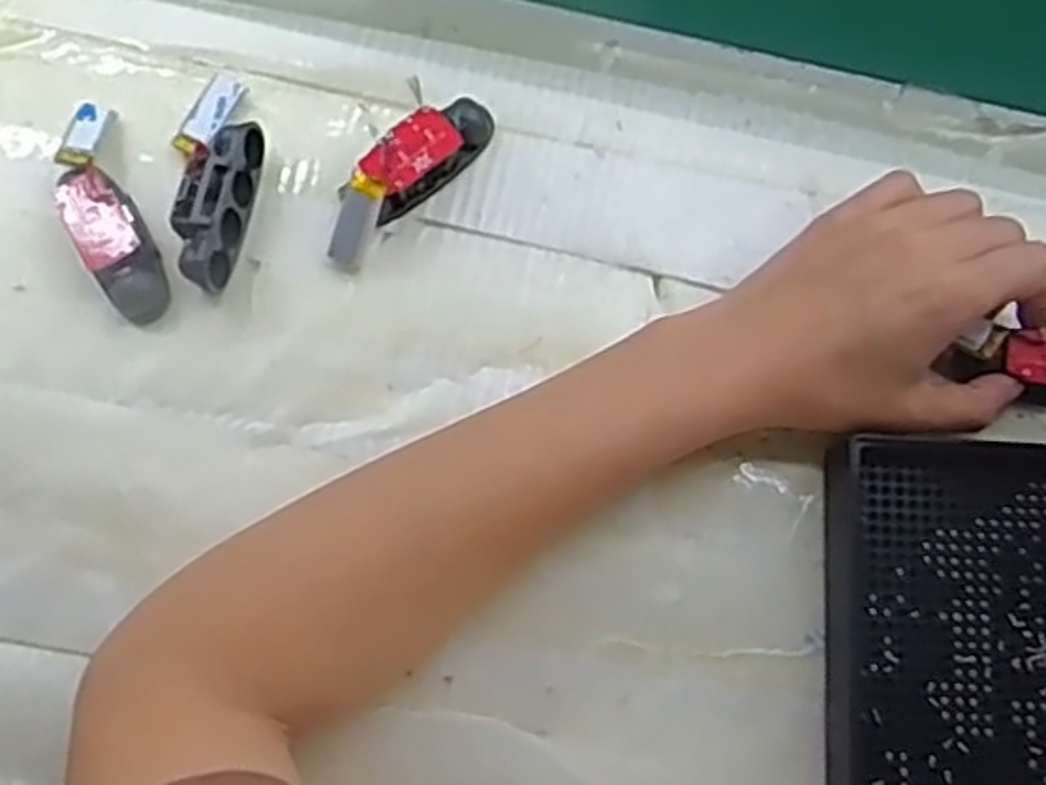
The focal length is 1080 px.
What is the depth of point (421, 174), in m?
0.390
